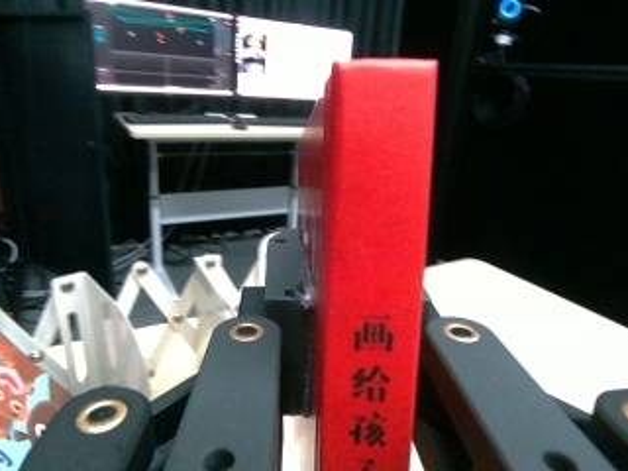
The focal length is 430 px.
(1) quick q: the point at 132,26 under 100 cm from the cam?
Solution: nope
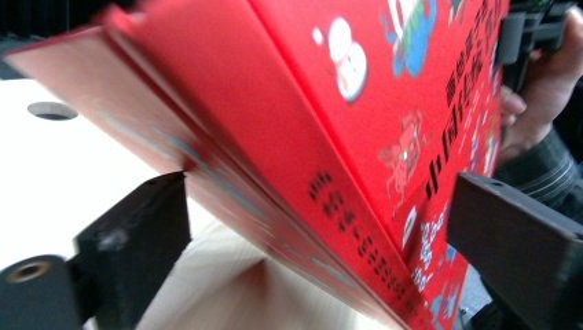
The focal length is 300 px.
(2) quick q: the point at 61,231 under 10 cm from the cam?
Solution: nope
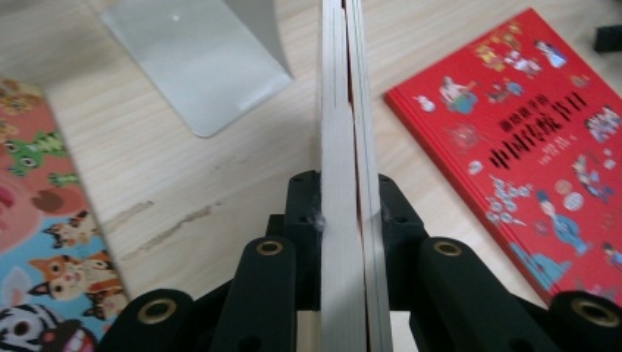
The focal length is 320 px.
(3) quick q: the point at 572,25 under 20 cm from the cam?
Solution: nope
